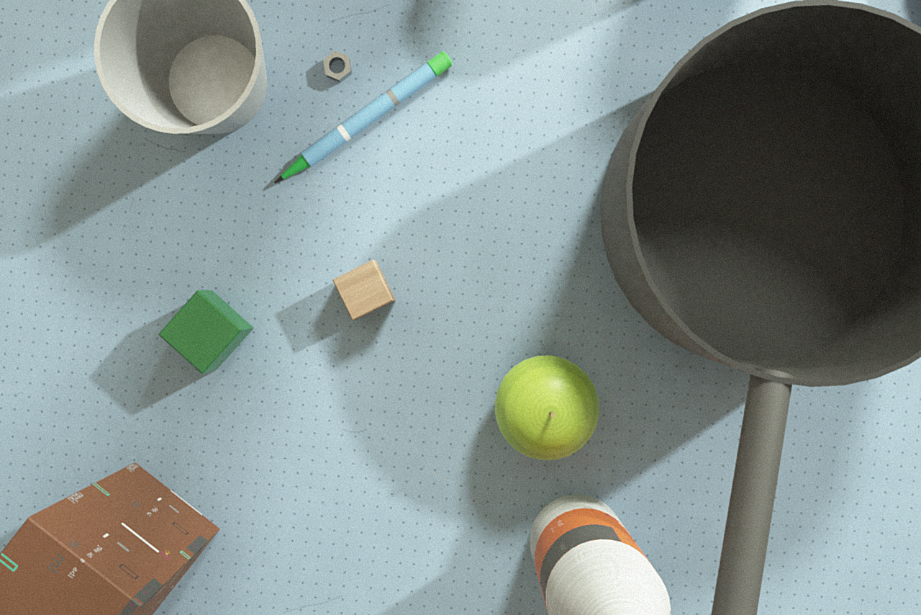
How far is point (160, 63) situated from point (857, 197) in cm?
44.2

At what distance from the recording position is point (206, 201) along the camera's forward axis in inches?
24.43

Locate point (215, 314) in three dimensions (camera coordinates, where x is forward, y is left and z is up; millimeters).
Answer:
(585, 146, -4)

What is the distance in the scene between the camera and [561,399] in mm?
565

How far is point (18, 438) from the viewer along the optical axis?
622 mm

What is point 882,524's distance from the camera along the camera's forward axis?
62.3 centimetres

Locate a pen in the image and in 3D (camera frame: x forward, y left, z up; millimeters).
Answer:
(369,114), at (609, 57, 120)

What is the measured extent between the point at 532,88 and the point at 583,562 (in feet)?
0.976

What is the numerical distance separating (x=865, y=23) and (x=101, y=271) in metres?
0.472

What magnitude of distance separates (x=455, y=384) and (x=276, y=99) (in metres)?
0.213

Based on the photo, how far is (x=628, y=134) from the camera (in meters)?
0.547

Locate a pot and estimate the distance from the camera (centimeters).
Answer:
(776,224), 61.7 centimeters

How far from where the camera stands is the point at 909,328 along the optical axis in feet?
1.786

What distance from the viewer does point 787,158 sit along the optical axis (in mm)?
616

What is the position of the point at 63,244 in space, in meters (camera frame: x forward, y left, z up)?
(0.621, 0.252, 0.040)

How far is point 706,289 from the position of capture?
2.025 ft
